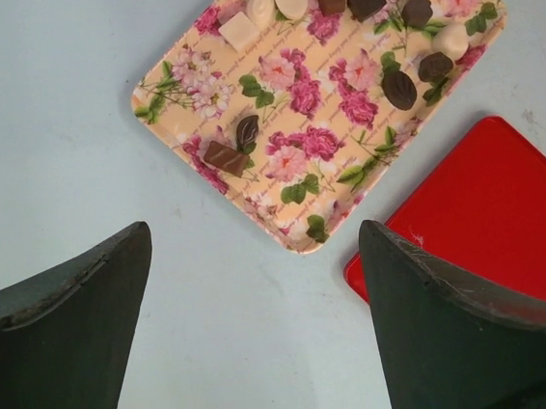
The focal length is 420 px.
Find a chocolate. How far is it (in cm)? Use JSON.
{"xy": [400, 90], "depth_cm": 35.9}
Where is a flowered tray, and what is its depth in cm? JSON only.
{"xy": [180, 91], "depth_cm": 37.6}
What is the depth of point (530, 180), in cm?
36.4
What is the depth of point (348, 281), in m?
0.355
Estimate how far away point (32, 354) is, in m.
0.071
